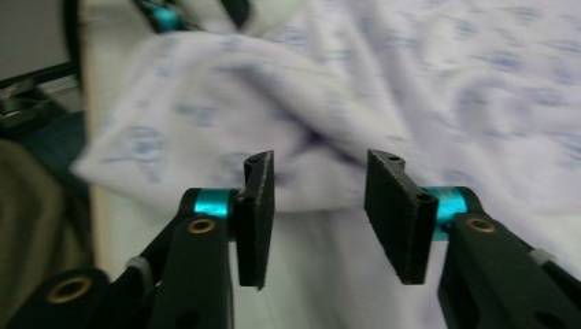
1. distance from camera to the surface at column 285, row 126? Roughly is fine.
7 inches
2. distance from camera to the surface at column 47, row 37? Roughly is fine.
49 inches
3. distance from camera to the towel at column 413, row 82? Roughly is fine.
9 inches
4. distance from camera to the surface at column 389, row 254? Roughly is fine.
3 inches
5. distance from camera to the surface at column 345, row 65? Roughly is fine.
10 inches
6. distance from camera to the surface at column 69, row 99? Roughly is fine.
44 inches
